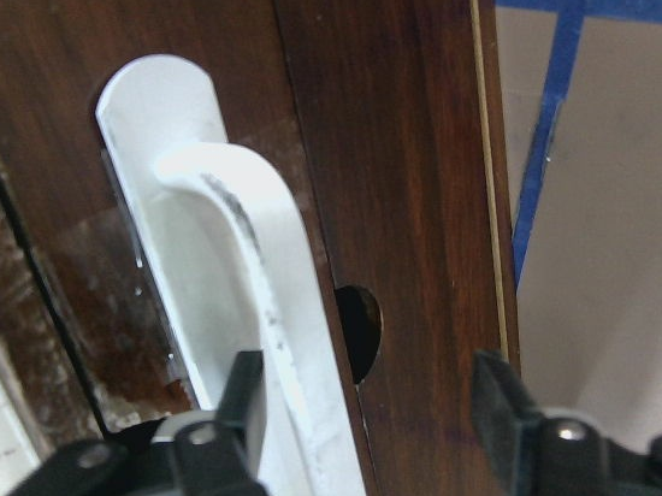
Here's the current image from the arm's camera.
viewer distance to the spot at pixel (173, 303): 5 in.
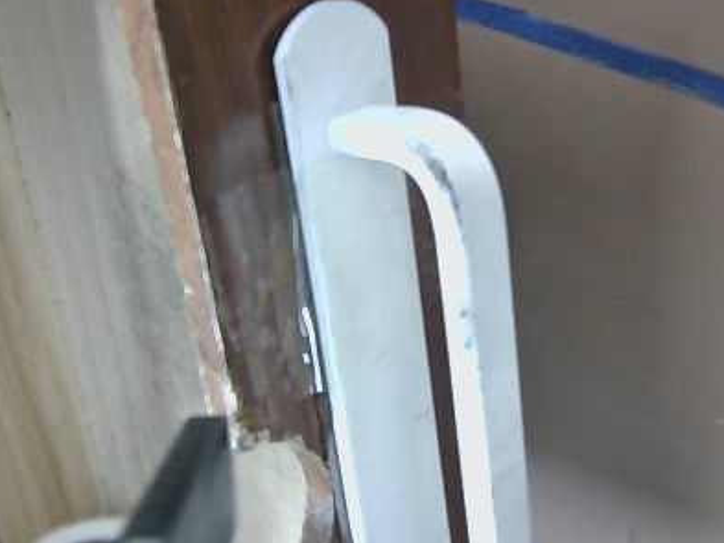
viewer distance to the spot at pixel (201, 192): 6 in.
